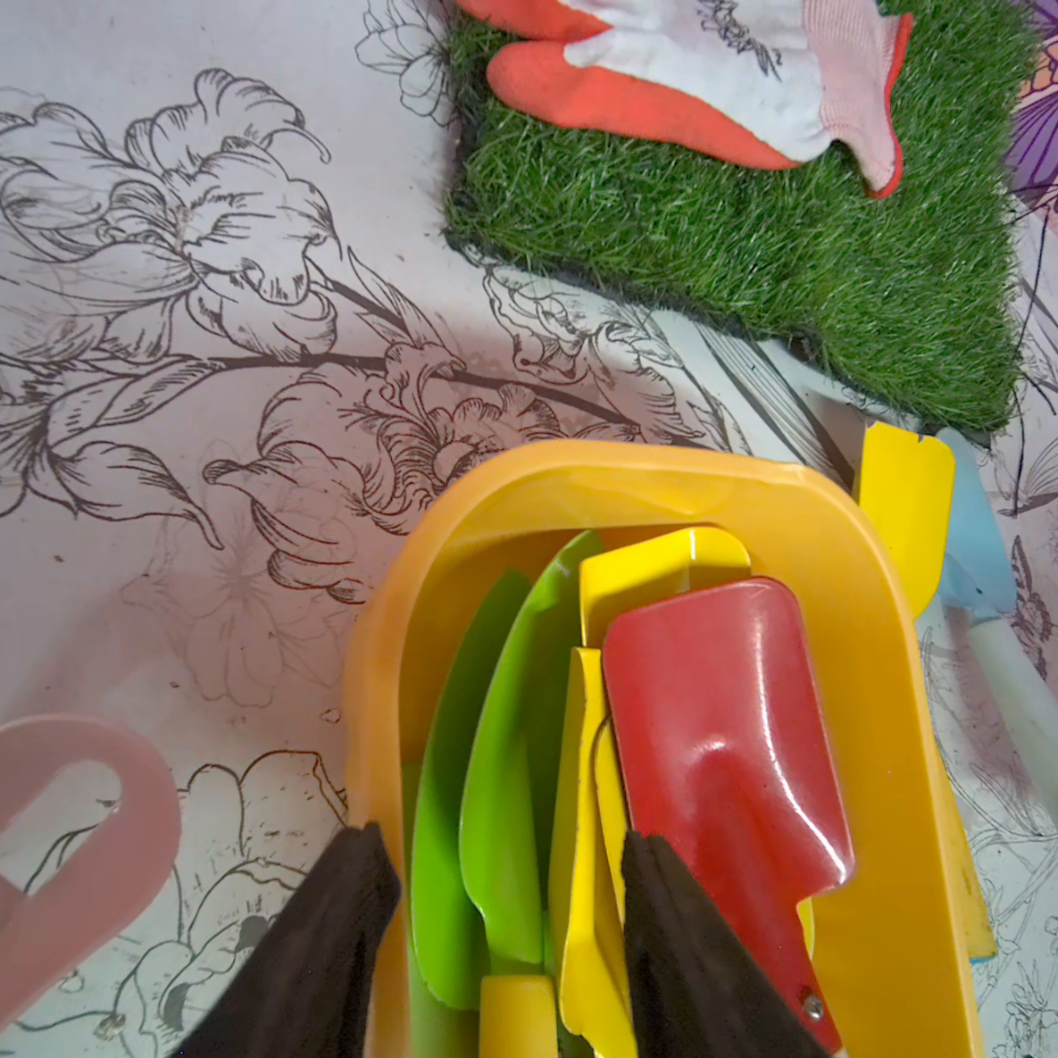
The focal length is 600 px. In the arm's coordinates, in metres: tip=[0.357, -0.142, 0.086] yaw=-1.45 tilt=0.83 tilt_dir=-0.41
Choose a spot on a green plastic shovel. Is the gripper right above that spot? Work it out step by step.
Green plastic shovel: pixel (493, 706)
Spot straight below the gripper: (450, 832)
Gap right in the picture ≈ 0.008 m
Gap up in the picture ≈ 0.022 m
Picture right, in the arm's axes = (cos(yaw), sin(yaw)) = (cos(-1.45), sin(-1.45)) = (0.121, -0.993)
Picture up, in the arm's axes = (-sin(yaw), cos(yaw)) = (0.993, 0.121)
Move = gap right × picture right + gap up × picture up = 0.008 × (0.121, -0.993) + 0.022 × (0.993, 0.121) = (0.023, -0.005) m
Target = tip + move = (0.357, -0.142) + (0.023, -0.005) = (0.380, -0.147) m
Length of the move = √(0.023² + (-0.005)²) = 0.024 m
Lined up (within 0.02 m)? 0.024 ≥ 0.02, so no
